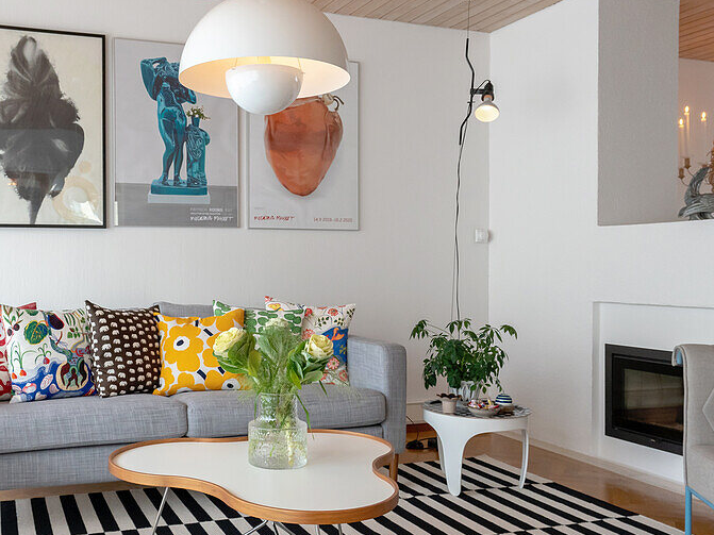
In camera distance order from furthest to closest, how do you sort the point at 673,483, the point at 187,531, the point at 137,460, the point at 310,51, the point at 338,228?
the point at 338,228
the point at 673,483
the point at 187,531
the point at 137,460
the point at 310,51

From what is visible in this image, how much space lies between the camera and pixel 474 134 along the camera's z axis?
17.9 ft

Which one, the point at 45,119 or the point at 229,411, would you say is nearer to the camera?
the point at 229,411

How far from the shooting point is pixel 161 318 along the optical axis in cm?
406

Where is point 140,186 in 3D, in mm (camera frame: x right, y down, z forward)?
(-1277, -476, 4503)

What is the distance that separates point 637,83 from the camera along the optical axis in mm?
4599

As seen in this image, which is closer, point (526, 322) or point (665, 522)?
point (665, 522)

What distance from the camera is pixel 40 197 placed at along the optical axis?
427 centimetres

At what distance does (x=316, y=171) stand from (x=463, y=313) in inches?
57.1

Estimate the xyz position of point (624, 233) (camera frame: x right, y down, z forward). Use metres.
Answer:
(1.49, -0.19, 4.33)

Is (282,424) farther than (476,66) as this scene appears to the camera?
No

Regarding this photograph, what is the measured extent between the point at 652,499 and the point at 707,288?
1.08m

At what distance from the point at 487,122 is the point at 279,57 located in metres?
3.36

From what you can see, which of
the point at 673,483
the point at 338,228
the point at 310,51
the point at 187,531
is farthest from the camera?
the point at 338,228

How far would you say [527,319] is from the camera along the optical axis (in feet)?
16.8

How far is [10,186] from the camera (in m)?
4.20

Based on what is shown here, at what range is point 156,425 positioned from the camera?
11.4 ft

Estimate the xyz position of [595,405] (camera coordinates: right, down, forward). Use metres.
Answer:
(1.41, 0.82, 4.53)

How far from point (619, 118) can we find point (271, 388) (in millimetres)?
3033

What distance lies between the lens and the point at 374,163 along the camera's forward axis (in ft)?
17.0

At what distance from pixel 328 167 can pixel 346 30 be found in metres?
0.92

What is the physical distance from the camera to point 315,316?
4.25 meters

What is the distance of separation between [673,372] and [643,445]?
0.43 meters
